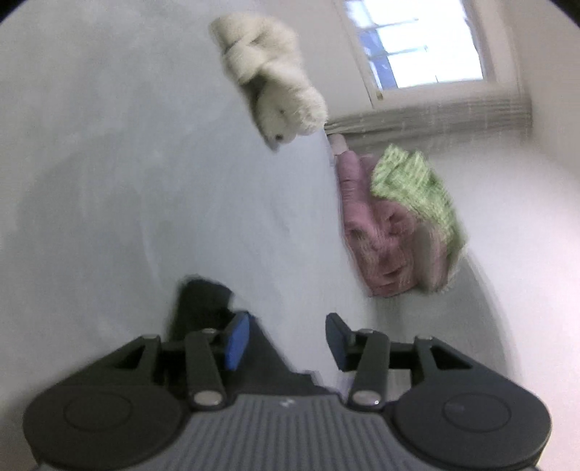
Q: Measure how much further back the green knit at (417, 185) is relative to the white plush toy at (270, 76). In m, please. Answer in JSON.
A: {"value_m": 0.720}
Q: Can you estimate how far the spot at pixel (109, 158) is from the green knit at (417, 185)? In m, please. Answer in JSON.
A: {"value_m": 1.191}
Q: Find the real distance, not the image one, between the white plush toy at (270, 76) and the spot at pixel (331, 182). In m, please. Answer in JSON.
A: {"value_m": 0.739}
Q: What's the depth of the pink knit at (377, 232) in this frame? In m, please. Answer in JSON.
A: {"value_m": 1.004}
